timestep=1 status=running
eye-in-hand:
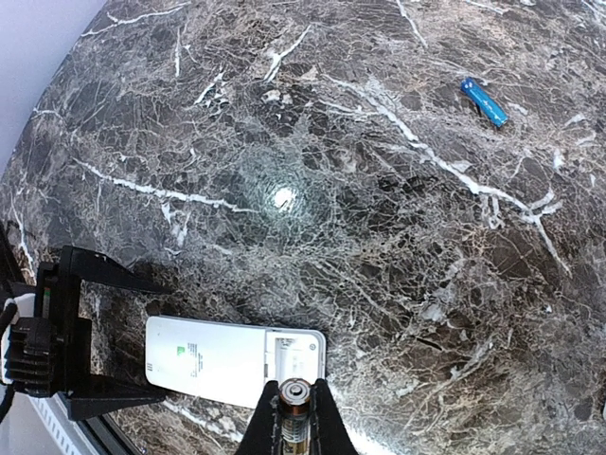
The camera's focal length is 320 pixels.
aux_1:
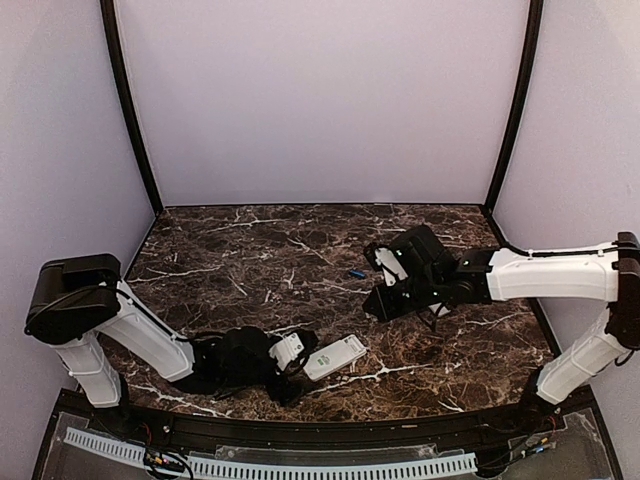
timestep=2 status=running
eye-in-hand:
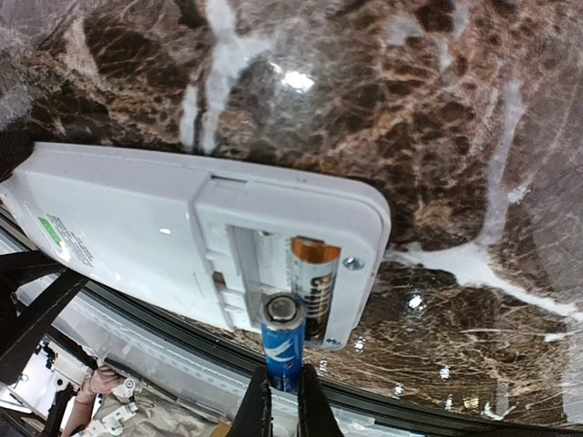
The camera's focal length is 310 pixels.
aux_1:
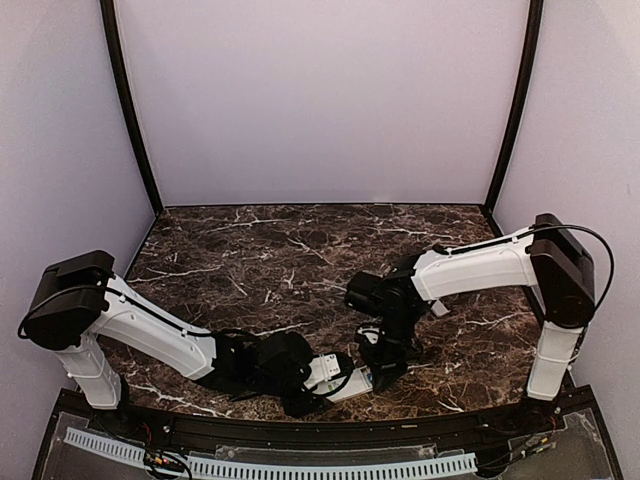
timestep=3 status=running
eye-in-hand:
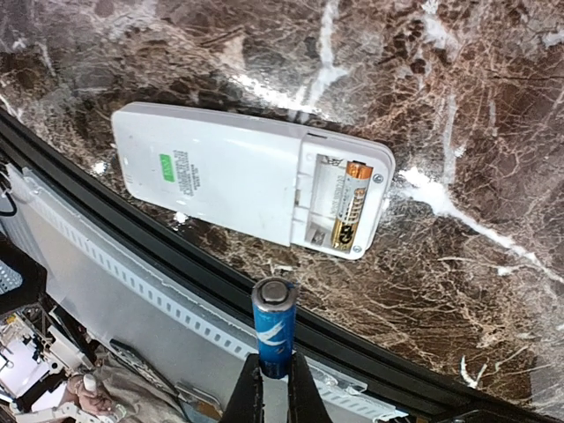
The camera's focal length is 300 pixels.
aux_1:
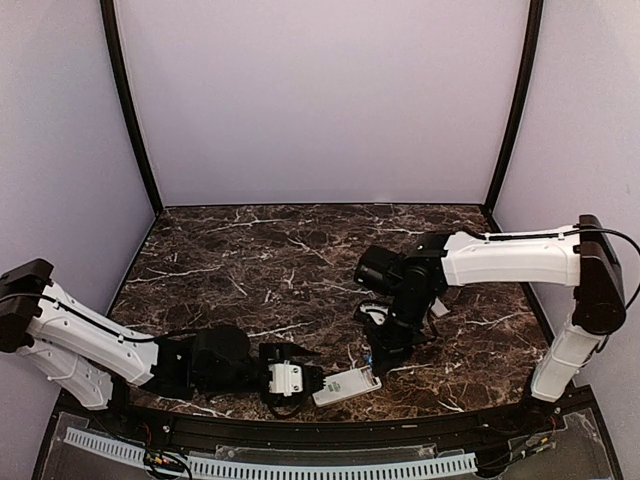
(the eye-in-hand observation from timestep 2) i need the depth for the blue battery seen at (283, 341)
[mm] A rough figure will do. ~69 millimeters
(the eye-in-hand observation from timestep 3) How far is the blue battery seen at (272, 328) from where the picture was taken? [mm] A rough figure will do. ~68 millimeters
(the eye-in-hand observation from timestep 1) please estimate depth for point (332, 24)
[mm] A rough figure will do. ~249 millimeters
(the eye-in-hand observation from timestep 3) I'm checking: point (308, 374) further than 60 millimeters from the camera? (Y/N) Y
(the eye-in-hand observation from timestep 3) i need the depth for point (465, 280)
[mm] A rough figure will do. ~131 millimeters
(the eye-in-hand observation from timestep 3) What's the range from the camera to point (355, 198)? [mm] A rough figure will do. ~115 millimeters
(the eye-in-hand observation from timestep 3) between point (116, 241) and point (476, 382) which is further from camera point (116, 241)
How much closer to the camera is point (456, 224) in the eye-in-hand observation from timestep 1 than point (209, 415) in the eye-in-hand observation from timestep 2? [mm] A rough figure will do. 225 millimeters
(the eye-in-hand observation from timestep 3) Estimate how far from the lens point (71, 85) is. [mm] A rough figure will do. ~158 millimeters
